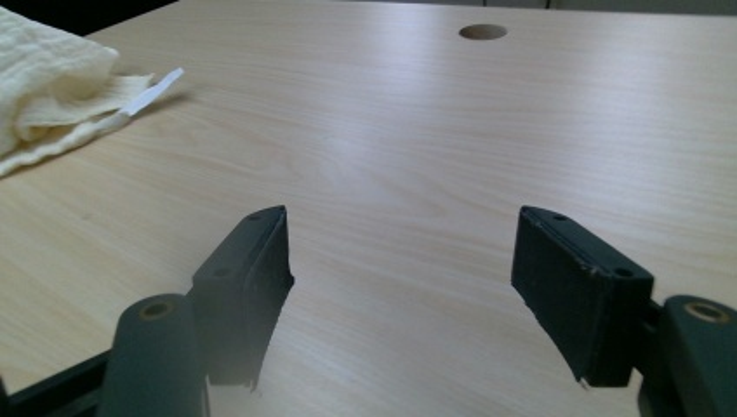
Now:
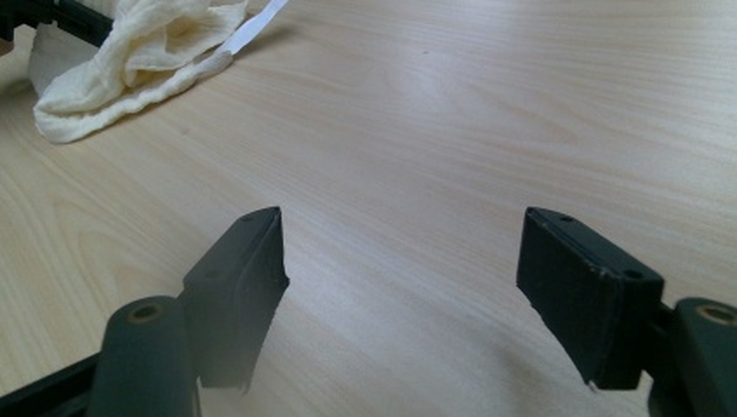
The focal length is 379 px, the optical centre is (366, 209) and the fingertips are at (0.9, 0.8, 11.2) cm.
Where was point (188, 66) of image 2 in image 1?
[86, 124]
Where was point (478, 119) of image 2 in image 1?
[367, 198]
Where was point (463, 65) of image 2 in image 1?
[352, 149]
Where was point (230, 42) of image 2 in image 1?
[128, 105]
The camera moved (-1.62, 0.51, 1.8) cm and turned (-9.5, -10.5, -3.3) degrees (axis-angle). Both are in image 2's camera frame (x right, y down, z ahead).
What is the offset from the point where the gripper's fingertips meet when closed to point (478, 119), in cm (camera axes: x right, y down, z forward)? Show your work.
Match in image 1: (367, 198)
Lens distortion: small
With the camera's turn undone = (367, 198) rotated by (9.5, 10.5, 3.3) degrees = (441, 135)
Disparity in x = 441 - 478 = -37 px
Pixels from centre = 441 - 366 = 75 px
Depth = (focal length × move right - pixels from centre × move ahead) / disparity = (379 × (-1.62) - 75 × 1.8) / (-37) = (-613.98 - 135) / (-37) = -748.98 / (-37) = 20.2 cm
Right of the camera = (x - centre x) × depth / focal length = (478 - 366) × 20.2 / 379 = 6.0 cm
Down from the camera = (y - centre y) × depth / focal length = (119 - 209) × 20.2 / 379 = -4.8 cm
Offset = (right, down, depth) - fingertips = (6.0, -4.8, 20.2) - (0.9, 0.8, 11.2) = (5.1, -5.6, 9.0) cm
Between the fingers? no
